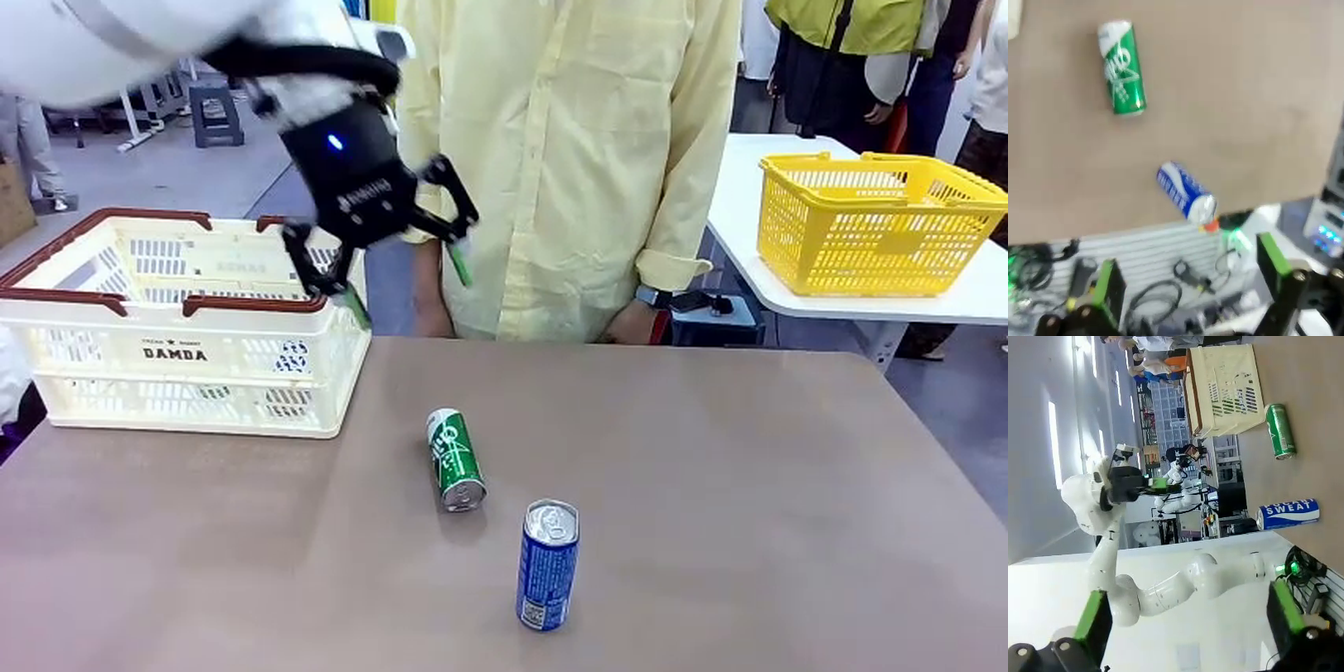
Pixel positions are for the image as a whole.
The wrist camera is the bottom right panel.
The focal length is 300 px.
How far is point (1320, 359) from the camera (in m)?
0.436
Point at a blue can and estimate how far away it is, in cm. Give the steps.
Position in the image: (1288, 514)
Opposite edges: (1286, 503), (1289, 526)
Apparent span = sqrt((1289 - 1286)^2 + (526 - 503)^2) = 23 px
Real span: about 4.6 cm
Distance from the camera = focal length * real span / apparent span = 300 * 4.6 / 23 = 60.0 cm
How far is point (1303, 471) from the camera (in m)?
0.603
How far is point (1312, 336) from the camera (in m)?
0.442
